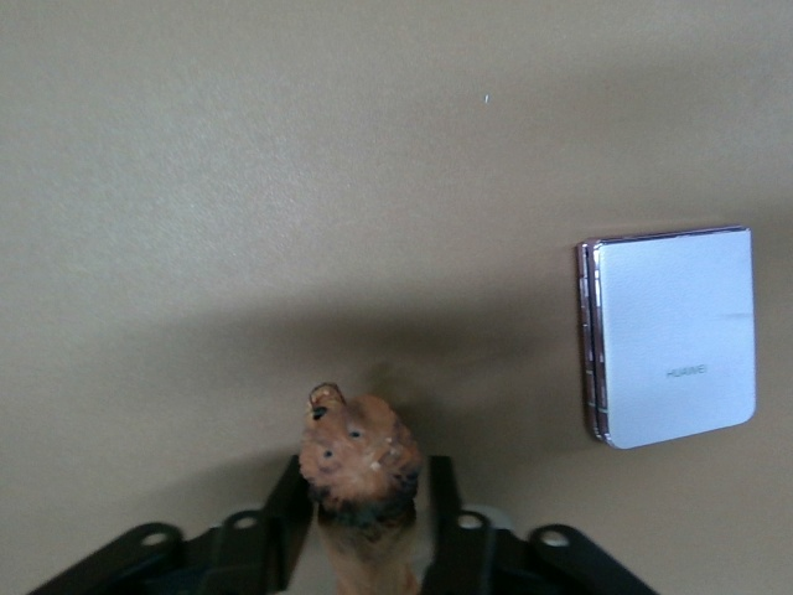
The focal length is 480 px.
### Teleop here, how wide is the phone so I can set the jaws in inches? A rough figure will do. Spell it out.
three inches

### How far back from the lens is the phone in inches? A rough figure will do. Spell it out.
eight inches

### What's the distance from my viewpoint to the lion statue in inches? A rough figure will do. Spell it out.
five inches

